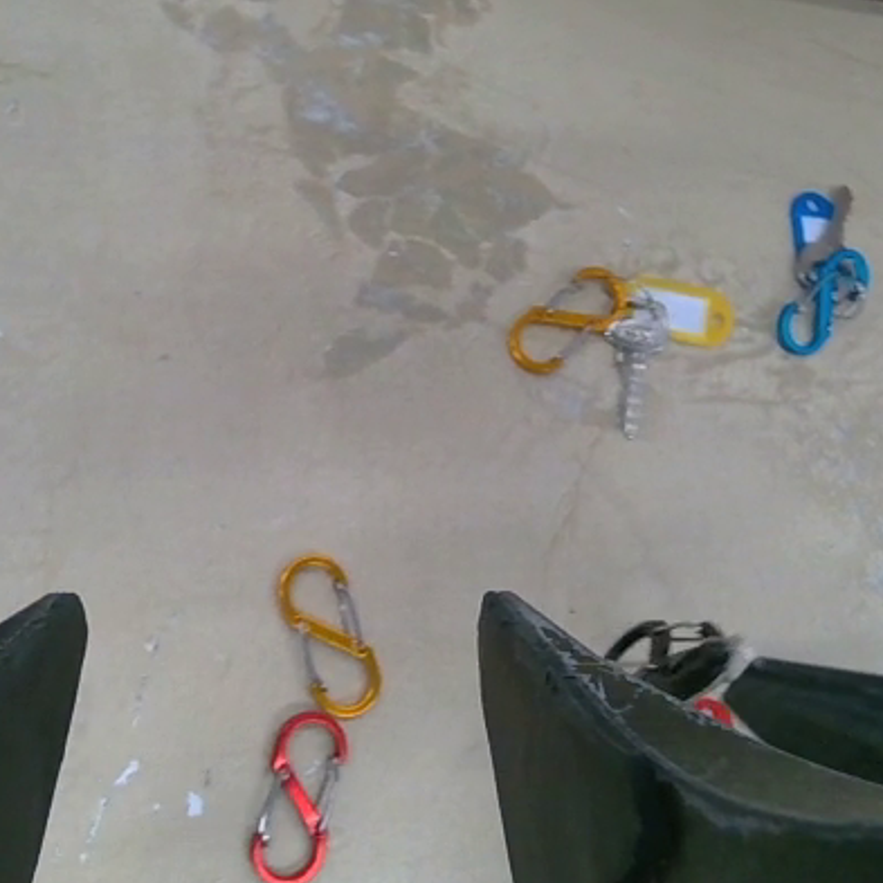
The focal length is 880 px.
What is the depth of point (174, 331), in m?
0.282
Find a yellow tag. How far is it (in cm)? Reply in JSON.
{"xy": [699, 311], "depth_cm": 33.2}
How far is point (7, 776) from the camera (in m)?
0.110
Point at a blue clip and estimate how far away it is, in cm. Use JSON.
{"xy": [843, 279], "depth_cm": 35.1}
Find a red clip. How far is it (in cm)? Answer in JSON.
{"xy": [313, 812], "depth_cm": 26.1}
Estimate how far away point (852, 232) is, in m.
0.363
